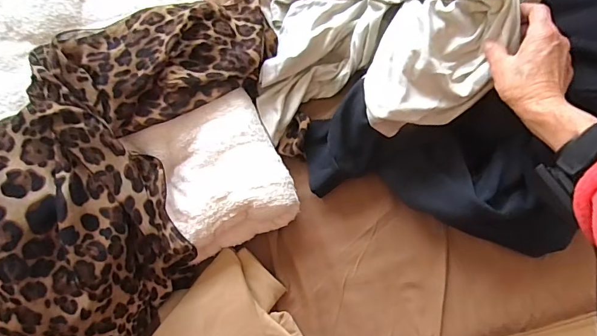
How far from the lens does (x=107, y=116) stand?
0.517m

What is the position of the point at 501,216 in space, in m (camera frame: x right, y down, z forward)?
(0.252, 0.062, 0.514)

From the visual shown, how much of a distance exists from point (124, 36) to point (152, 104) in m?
0.096

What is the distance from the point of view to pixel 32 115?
1.595 feet

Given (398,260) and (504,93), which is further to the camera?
(398,260)

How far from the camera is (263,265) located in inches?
23.81

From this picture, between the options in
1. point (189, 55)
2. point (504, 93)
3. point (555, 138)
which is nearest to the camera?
point (555, 138)

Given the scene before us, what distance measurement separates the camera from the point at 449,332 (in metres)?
0.570

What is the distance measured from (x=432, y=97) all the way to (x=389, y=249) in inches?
8.80

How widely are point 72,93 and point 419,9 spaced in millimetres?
427

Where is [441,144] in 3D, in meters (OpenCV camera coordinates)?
(0.191, -0.030, 0.554)

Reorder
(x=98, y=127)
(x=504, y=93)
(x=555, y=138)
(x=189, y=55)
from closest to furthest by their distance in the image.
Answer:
(x=555, y=138)
(x=504, y=93)
(x=98, y=127)
(x=189, y=55)

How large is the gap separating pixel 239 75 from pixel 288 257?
0.274 meters

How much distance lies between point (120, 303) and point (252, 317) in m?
0.185

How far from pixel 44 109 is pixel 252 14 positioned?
0.311 metres

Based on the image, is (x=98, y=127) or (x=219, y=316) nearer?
(x=98, y=127)

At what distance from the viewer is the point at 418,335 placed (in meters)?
0.571

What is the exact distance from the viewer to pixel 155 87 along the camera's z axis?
0.526 metres

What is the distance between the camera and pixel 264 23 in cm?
61.8

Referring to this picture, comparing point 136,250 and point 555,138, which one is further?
point 136,250

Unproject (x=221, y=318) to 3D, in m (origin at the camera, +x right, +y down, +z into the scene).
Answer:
(-0.114, 0.220, 0.565)

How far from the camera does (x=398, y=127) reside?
0.539 meters

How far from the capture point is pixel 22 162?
0.465 m
